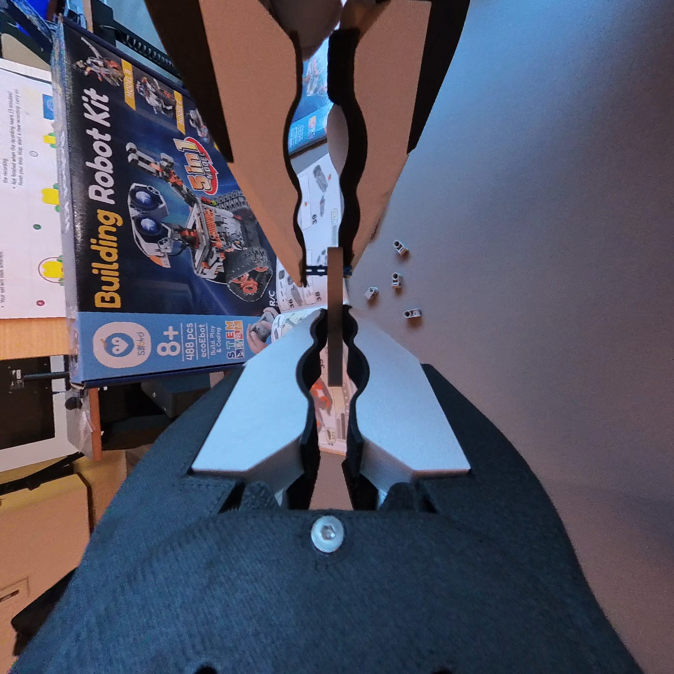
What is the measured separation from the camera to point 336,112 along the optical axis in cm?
13.7

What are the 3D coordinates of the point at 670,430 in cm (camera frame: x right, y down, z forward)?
(20.4, 5.7, 17.3)

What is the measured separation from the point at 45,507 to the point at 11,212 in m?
7.333

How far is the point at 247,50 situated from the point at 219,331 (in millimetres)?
288

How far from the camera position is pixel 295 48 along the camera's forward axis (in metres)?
0.085

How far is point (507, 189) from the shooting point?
8.87 inches

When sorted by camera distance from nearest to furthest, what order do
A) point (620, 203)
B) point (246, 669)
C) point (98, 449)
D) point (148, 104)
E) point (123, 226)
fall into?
point (246, 669) → point (620, 203) → point (123, 226) → point (148, 104) → point (98, 449)

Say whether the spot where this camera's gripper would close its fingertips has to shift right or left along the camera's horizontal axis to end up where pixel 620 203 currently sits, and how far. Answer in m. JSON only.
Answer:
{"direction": "right", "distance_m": 0.186}

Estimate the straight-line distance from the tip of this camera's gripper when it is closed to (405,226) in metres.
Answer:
0.176

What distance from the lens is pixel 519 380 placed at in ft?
0.736

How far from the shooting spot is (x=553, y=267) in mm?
208

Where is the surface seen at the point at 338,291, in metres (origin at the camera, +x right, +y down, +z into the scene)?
(0.001, -0.023, 0.139)

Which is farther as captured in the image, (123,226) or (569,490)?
(123,226)

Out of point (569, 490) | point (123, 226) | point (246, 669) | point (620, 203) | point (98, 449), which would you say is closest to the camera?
point (246, 669)

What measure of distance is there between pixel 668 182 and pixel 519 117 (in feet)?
0.354

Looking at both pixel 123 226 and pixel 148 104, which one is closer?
pixel 123 226

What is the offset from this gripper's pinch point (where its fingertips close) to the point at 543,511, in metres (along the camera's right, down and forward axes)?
(0.042, 0.049, -0.096)

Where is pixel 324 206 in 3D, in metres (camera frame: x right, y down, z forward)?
(-0.015, -0.162, 0.351)

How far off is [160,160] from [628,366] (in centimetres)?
44.0

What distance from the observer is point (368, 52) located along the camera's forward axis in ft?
0.296

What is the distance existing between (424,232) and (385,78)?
0.188m

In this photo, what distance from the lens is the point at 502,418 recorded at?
23.3 centimetres

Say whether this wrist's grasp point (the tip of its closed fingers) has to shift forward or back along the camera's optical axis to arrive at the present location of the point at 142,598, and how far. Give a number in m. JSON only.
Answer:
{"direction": "back", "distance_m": 0.110}

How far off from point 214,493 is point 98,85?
0.381 meters

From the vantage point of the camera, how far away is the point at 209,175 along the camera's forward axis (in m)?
0.336

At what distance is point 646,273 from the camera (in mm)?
178

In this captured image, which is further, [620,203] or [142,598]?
[620,203]
